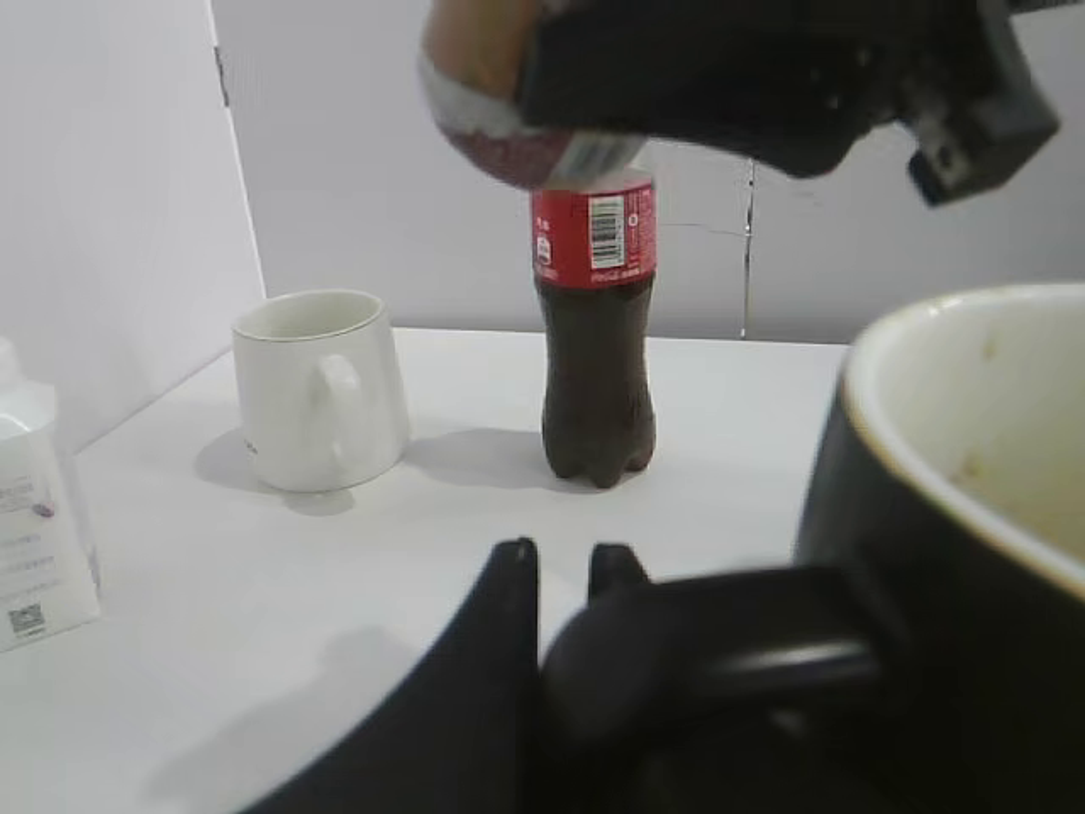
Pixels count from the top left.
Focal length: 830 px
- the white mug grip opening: 8.5 centimeters
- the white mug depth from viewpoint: 43.5 centimeters
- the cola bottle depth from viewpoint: 39.5 centimeters
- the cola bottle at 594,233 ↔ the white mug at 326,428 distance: 17.2 centimeters
